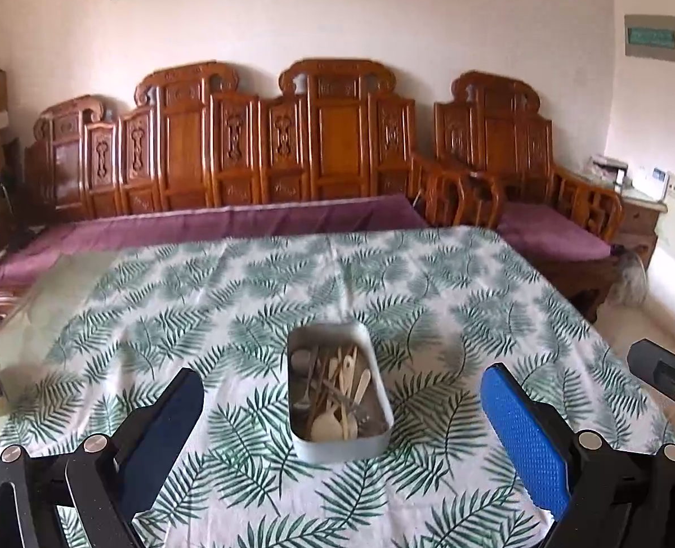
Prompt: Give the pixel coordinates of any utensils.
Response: (x=337, y=389)

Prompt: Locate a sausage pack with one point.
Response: There isn't a sausage pack in this view.

